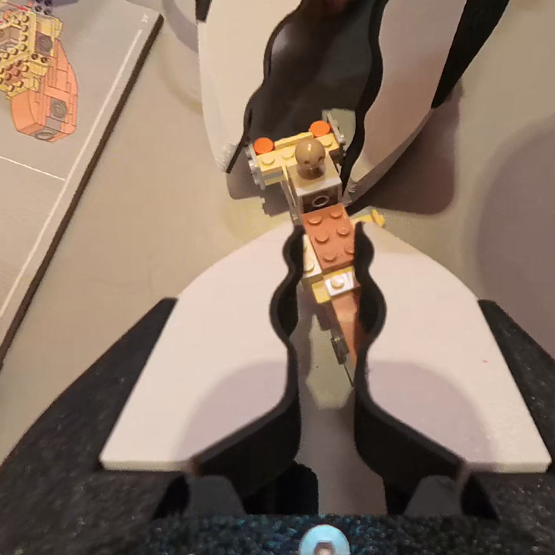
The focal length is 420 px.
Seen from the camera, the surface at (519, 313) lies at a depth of 18.2cm.
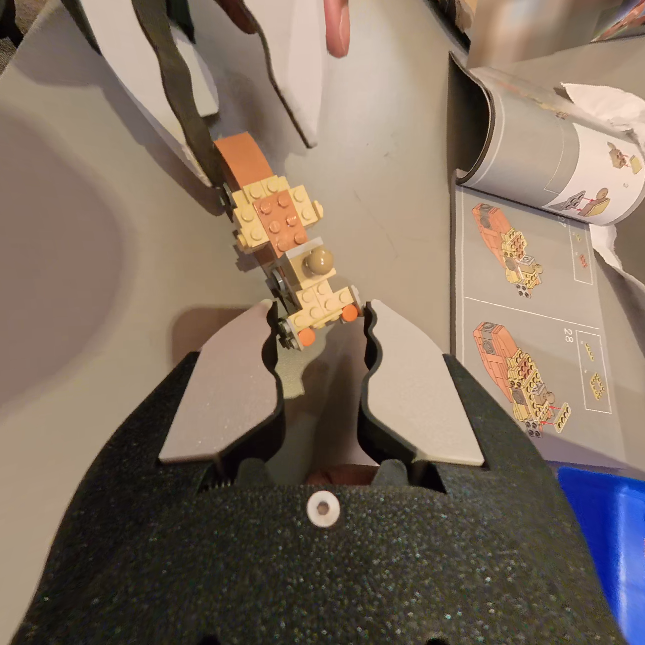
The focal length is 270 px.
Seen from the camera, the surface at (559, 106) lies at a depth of 21.7cm.
